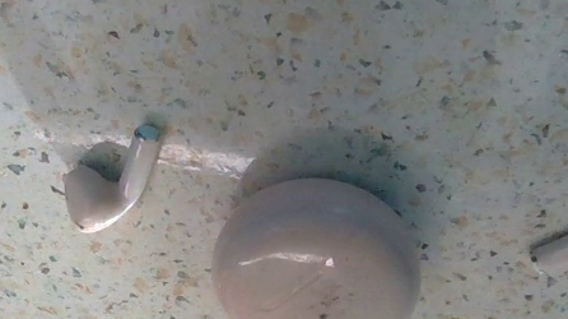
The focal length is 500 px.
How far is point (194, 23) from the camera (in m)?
0.11
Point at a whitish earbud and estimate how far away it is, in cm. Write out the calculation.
Location: (98, 199)
Edge pixels: (69, 210), (157, 155)
Size in pixels = sqrt((157 - 69)^2 + (210 - 155)^2) = 104 px
Actual size ≈ 2.5 cm
Depth = focal length * actual size / size in pixels = 500 * 2.5 / 104 = 12.0 cm
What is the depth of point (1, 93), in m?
0.12
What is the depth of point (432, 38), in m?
0.10
